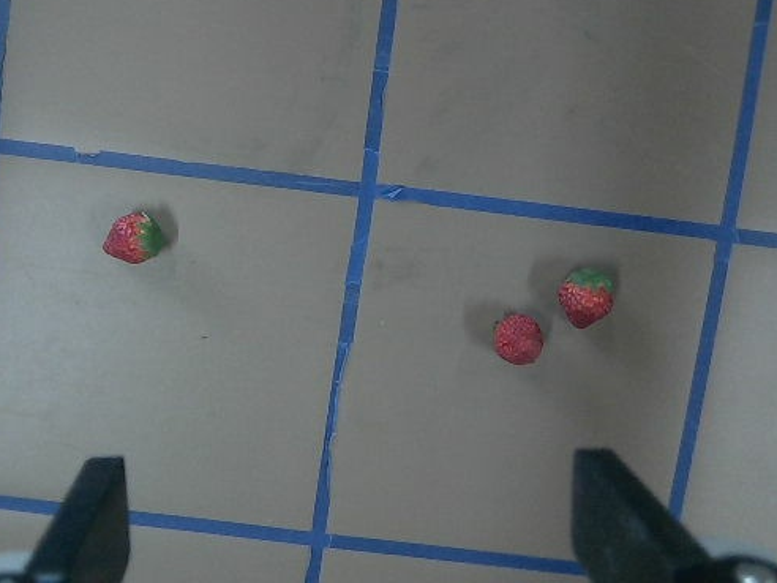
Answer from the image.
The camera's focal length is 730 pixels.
Input: Which way, and how far, should the hand shift sideways to be centered on the blue tape near <201, 171>, in centimetres? Reply in plain English.
Output: The off-center distance of the blue tape near <201, 171> from the gripper centerline is 7.2 centimeters to the left.
Input: left shift needed to align gripper with the strawberry near <588, 289>? Yes or no?
Output: No.
Input: How far forward must the end effector still travel before its fingertips draw even with the blue tape near <201, 171>, in centimetres? Reply in plain English.
Output: The forward distance from the fingertips along the tool axis to the blue tape near <201, 171> is 31.5 centimeters.
Input: Give the along-axis distance from the fingertip plane to the strawberry near <588, 289>. Give it in centimetres. Reply in plain English.
Output: The fingertips would draw even with the strawberry near <588, 289> after a forward move of 29.2 centimeters.
